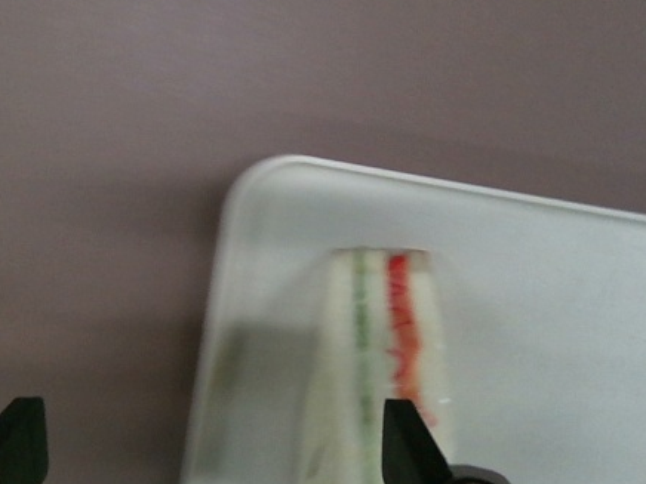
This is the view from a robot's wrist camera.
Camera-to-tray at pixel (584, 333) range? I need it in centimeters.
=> 30.8
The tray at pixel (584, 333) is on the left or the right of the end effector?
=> right
